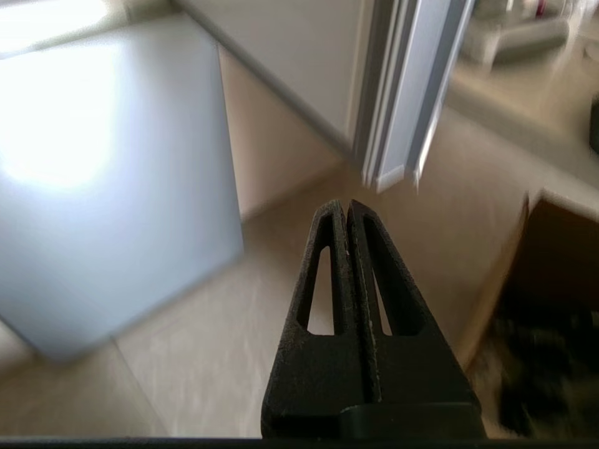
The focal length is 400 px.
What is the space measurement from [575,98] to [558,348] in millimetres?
850

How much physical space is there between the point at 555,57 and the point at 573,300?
0.904m

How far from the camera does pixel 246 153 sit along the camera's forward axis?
119.8 cm

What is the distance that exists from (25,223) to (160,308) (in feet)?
1.733

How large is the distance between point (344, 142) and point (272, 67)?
0.181 m

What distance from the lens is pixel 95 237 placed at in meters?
0.928

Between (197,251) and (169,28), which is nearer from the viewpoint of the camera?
(169,28)

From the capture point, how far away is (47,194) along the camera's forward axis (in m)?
0.795

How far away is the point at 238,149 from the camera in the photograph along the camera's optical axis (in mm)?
1169

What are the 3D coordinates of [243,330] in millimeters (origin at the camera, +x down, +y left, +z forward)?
(316, 168, 1210)

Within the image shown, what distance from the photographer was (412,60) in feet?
1.156

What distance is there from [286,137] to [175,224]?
442 millimetres

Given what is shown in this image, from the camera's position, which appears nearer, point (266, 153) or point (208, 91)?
point (208, 91)

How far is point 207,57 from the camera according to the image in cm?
84.3

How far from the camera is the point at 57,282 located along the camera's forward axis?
936 mm

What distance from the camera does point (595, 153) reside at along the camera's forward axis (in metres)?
0.425

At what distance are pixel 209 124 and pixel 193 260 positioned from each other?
0.438m

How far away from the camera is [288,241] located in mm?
1433

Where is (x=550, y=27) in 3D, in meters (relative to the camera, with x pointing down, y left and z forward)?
(-0.254, -0.322, 0.508)

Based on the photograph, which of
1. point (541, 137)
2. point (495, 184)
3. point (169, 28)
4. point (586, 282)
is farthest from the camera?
point (495, 184)

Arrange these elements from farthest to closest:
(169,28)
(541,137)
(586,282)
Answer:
(586,282) → (169,28) → (541,137)

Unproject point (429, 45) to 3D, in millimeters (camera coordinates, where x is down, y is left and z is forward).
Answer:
(-158, -114, 351)

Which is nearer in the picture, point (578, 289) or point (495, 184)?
point (578, 289)
